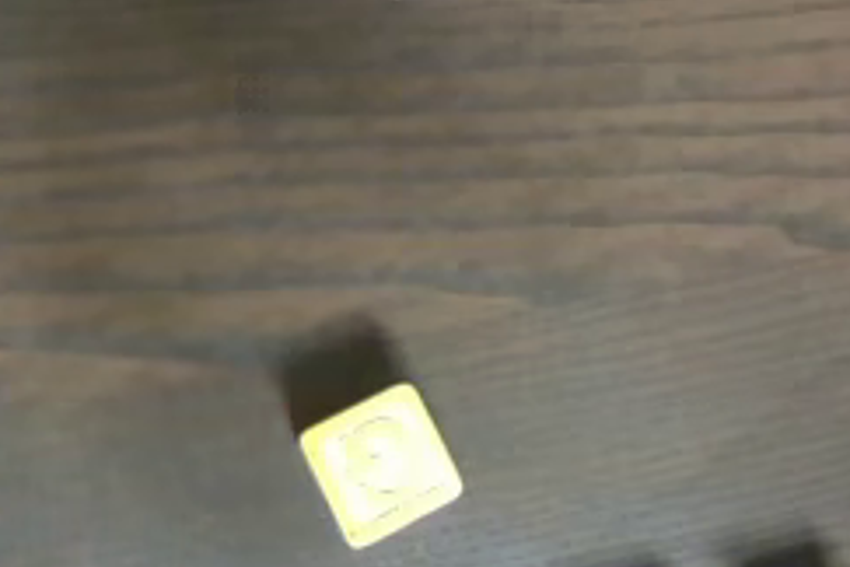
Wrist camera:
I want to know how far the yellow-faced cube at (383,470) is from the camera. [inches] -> Roughly 11 in.
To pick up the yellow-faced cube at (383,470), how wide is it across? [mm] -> Roughly 30 mm.
